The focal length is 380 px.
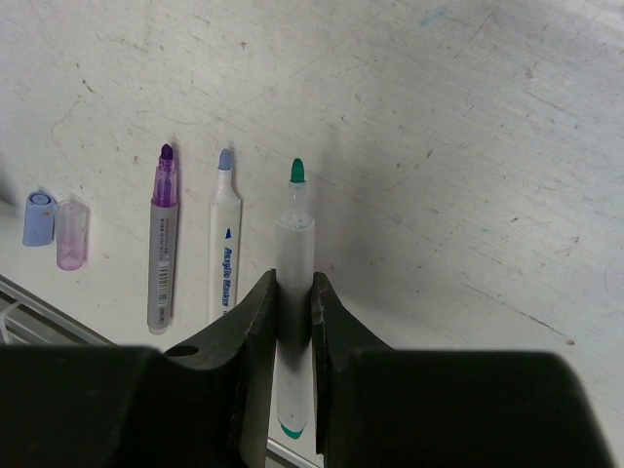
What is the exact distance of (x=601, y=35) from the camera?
3.73 inches

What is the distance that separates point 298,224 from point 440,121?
5.4 centimetres

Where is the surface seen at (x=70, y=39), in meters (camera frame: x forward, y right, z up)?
(0.147, -0.094, 0.078)

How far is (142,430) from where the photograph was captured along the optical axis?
36 mm

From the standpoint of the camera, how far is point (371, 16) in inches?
4.30

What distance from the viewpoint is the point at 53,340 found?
0.27m

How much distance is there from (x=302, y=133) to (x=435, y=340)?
0.10 m

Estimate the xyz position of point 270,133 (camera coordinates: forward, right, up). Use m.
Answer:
(0.137, -0.015, 0.038)

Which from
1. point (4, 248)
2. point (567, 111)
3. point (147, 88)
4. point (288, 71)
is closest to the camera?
point (567, 111)

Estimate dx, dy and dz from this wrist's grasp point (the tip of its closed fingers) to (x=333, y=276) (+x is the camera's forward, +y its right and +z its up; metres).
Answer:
(0.007, 0.015, 0.002)

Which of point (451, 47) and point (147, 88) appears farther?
point (147, 88)

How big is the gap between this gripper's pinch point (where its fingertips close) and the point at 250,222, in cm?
3.2

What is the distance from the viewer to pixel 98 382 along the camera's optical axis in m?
0.03

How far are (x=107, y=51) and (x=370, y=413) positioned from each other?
0.536 feet

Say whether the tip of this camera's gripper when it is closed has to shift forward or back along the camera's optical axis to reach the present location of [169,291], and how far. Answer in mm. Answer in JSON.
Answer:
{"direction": "forward", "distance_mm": 38}

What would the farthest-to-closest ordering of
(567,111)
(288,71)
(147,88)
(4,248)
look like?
(4,248) → (147,88) → (288,71) → (567,111)

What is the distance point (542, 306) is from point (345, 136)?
90 millimetres

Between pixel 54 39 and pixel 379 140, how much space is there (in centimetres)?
13.5

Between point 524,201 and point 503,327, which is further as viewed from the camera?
point 503,327

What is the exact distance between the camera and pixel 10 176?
0.20 metres

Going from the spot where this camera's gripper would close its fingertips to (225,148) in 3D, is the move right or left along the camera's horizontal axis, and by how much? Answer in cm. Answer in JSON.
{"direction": "left", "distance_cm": 2.5}

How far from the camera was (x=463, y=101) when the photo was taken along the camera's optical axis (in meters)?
0.11

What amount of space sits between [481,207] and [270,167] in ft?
0.25

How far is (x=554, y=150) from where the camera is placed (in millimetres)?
109

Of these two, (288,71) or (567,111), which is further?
(288,71)

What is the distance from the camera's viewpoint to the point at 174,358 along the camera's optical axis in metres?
0.07

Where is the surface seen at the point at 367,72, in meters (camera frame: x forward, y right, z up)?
(0.117, 0.017, 0.051)
